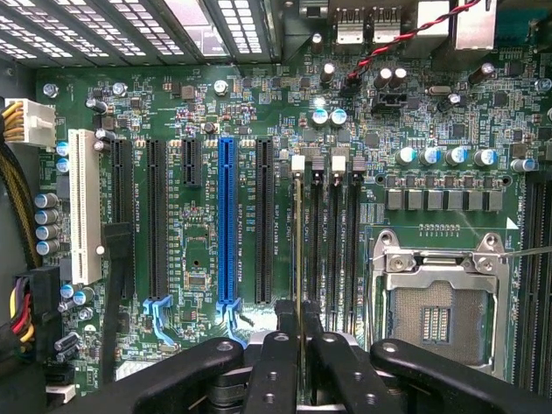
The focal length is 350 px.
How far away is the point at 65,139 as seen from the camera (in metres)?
0.20

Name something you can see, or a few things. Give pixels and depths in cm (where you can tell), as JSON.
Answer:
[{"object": "motherboard", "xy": [196, 260], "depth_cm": 20.0}, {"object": "ram", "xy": [299, 242]}, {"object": "empty socket", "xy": [441, 317], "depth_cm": 19.0}]

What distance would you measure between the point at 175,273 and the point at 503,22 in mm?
220

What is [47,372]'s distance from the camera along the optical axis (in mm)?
205

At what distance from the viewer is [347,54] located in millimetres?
188

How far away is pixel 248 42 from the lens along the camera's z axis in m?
0.17

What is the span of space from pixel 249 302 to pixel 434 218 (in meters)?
0.11

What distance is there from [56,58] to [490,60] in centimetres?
23.5

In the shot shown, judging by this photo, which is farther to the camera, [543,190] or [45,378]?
[45,378]

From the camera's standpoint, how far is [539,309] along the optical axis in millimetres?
188

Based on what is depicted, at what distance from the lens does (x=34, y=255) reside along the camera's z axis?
20.1cm

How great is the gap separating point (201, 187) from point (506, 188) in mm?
168

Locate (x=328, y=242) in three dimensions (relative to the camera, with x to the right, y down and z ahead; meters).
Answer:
(0.029, 0.020, 0.194)

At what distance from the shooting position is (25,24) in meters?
0.15

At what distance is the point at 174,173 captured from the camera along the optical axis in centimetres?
19.9

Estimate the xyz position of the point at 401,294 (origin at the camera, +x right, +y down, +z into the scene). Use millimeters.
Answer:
(69, 49, 190)
